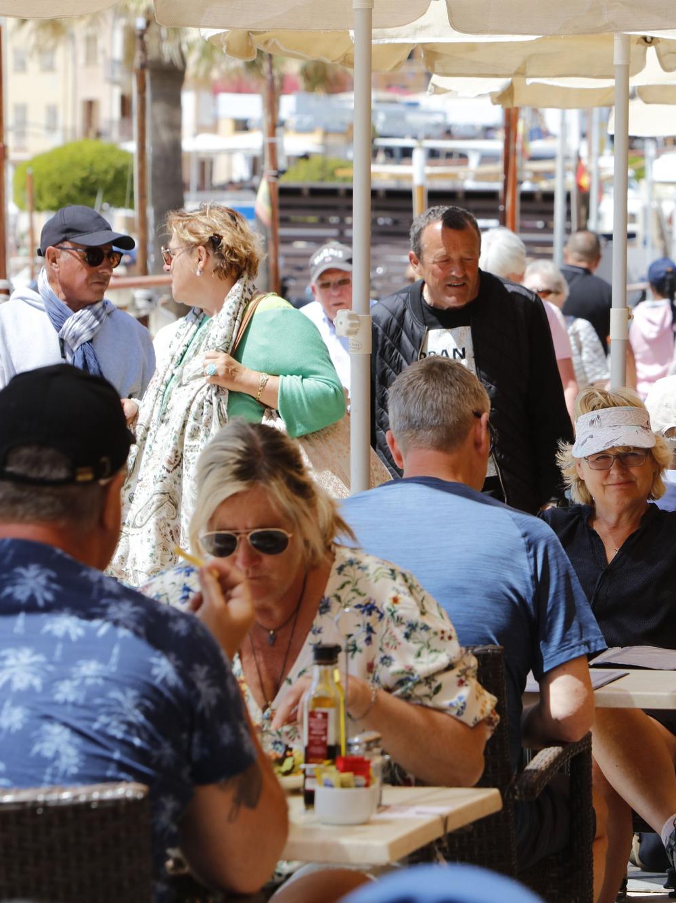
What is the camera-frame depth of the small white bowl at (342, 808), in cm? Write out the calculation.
Opposite edges: (314, 805), (377, 806)
Physical size parallel to the image plane ≈ 9.5 cm
Size in the image = √((377 - 314)² + (806 - 805)²) = 63 px
Focal length ≈ 3660 px
Distance from the camera = focal length × physical size / size in the image = 3660 × 9.5 / 63 = 551.9 cm
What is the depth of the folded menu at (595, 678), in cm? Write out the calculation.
Opposite edges: (527, 679), (627, 675)
Physical size parallel to the image plane ≈ 21.9 cm
Size in the image = √((627 - 527)² + (679 - 675)²) = 100 px
Distance from the camera = focal length × physical size / size in the image = 3660 × 21.9 / 100 = 801.5 cm
